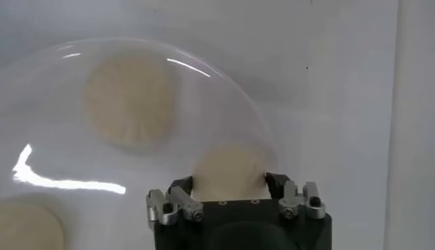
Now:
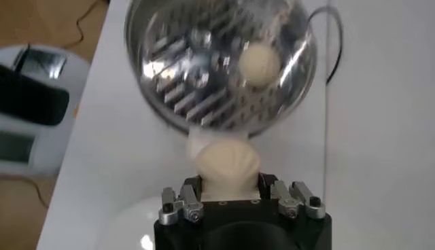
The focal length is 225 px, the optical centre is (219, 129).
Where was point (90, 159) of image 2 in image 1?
out of view
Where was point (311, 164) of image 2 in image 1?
[381, 30]
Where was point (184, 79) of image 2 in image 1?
out of view
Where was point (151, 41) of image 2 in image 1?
out of view
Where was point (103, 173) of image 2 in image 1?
out of view
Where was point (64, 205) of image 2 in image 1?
out of view
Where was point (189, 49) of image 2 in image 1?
out of view
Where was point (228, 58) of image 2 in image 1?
out of view
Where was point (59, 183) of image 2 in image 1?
out of view
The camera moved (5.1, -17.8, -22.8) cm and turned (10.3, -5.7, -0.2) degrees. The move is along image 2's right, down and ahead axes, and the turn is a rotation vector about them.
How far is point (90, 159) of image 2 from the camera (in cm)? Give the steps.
Same point in image 1: out of view, so can't triangulate
Depth ~ 46.9 cm
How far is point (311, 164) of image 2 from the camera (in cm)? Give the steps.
Same point in image 1: (381, 30)
Lens distortion: small
Corrected for the turn = (381, 30) rotated by (-10.3, 5.7, 0.2) degrees = (406, 70)
Shift in x = 406 - 311 = 95 px
Pixels from centre = 406 - 219 = 187 px
Depth = (focal length * move right - pixels from centre * move ahead) / shift = (225 * 5.1 - 187 * (-22.8)) / 95 = (1147.5 - (-4263.6)) / 95 = 5411.1 / 95 = 57.0 cm
